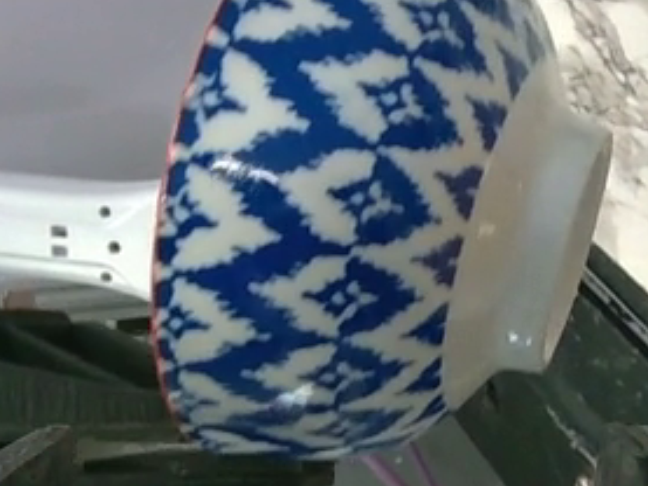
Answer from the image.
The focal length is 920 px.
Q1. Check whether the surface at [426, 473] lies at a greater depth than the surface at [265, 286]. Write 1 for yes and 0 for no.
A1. 1

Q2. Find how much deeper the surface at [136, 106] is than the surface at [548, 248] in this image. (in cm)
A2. 60.7cm

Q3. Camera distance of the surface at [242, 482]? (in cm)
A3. 17.9cm

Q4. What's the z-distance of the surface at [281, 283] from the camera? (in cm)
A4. 13.9cm

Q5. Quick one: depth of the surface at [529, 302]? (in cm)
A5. 15.6cm

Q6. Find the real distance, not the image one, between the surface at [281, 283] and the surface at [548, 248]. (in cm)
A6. 4.7cm

